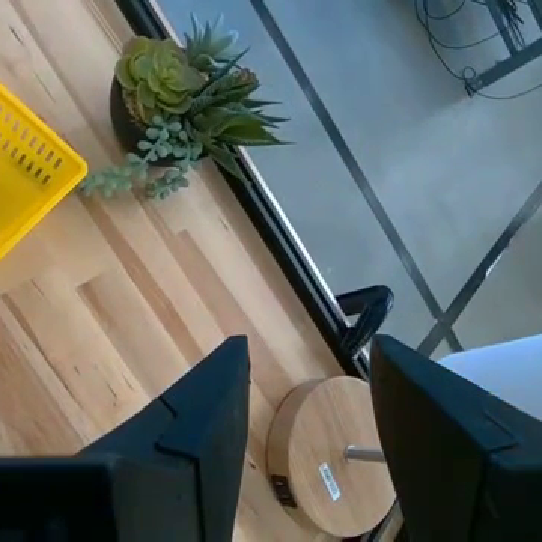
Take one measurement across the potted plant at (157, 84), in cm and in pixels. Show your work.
Physical size ≈ 10.6 cm
Opposite edges: (140, 36), (189, 169)
Size in the image = √((189 - 140)² + (169 - 36)²) = 142 px
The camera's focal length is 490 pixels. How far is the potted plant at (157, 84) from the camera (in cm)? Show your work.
Distance = focal length × physical size / size in the image = 490 × 10.6 / 142 = 36.6 cm
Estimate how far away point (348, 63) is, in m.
2.370
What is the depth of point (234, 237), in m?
0.480
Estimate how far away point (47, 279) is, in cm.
36.3
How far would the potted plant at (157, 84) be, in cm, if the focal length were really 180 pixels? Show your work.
Distance = focal length × physical size / size in the image = 180 × 10.6 / 142 = 13.4 cm
